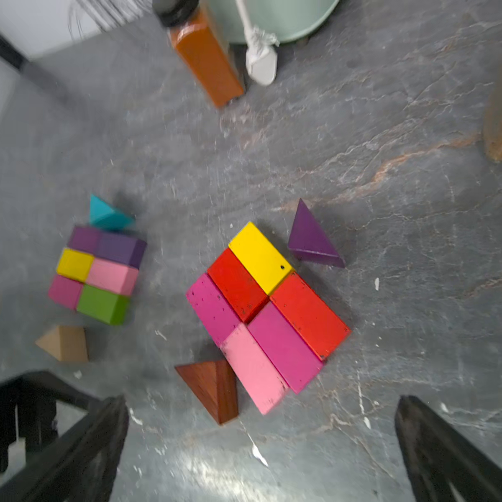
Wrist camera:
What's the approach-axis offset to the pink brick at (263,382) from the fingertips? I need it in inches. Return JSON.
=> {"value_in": 3.4}
